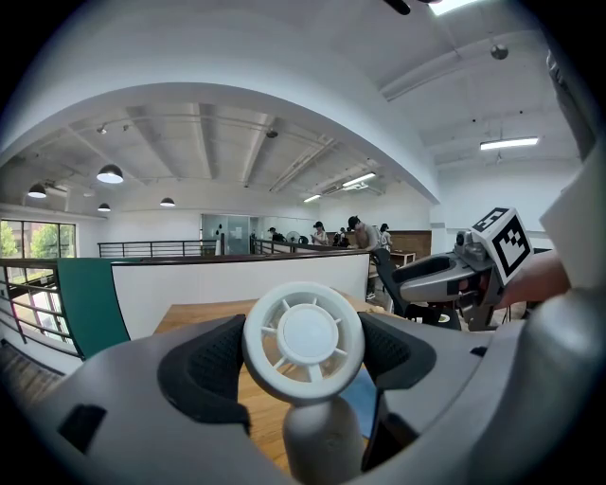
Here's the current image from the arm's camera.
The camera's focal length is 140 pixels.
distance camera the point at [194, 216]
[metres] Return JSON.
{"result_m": 4.852}
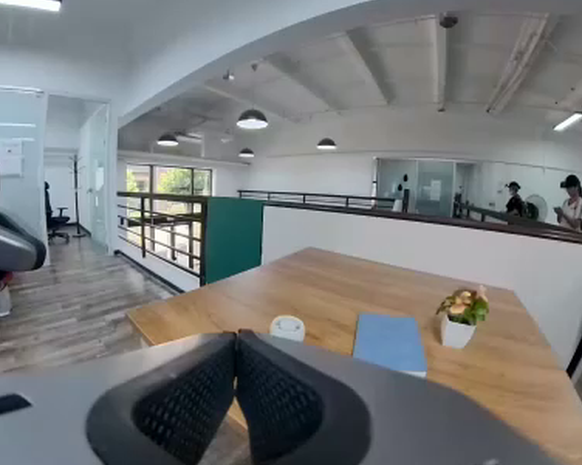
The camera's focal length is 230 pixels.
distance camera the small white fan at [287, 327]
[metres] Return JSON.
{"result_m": 0.484}
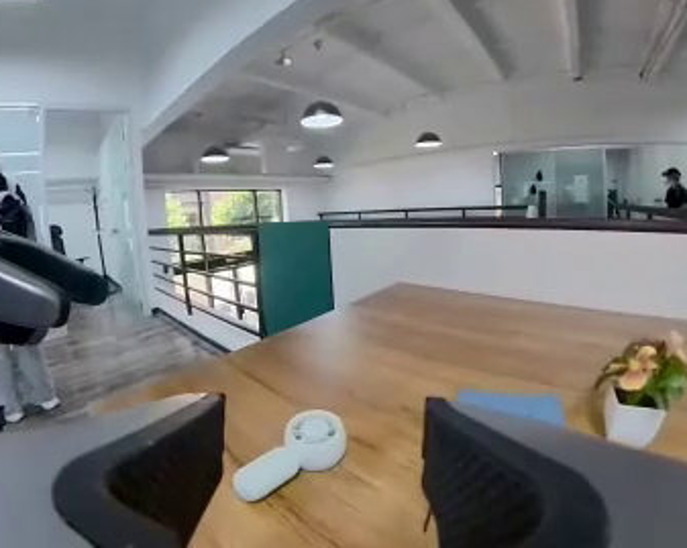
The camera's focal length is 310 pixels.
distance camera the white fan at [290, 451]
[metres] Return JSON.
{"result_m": 0.329}
